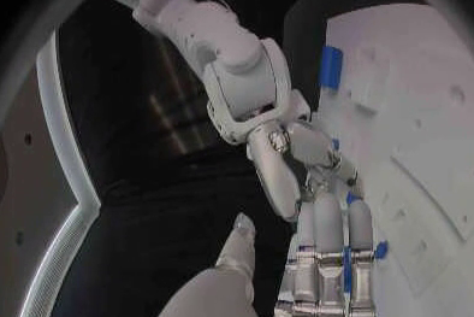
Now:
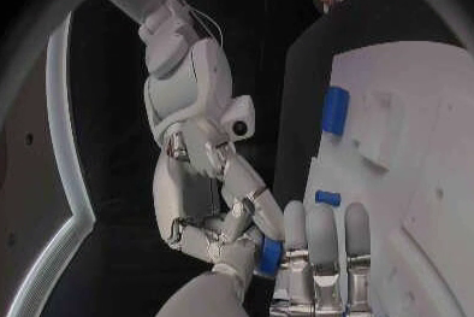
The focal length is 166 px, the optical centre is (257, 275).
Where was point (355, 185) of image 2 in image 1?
[350, 129]
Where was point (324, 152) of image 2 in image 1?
[323, 105]
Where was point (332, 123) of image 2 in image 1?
[329, 78]
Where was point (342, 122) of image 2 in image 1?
[337, 77]
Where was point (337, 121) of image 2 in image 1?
[333, 76]
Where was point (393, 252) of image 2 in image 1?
[386, 180]
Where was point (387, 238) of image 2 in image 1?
[380, 169]
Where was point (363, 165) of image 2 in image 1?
[357, 111]
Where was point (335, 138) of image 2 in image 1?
[332, 91]
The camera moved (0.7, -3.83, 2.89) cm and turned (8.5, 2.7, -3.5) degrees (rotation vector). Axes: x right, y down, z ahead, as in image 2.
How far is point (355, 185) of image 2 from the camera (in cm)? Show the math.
In image 1: (350, 129)
Lens distortion: too large to triangulate
Depth by eye ≈ 19.1 cm
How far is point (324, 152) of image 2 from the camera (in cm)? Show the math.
In image 1: (323, 105)
Lens distortion: too large to triangulate
Depth by eye ≈ 25.7 cm
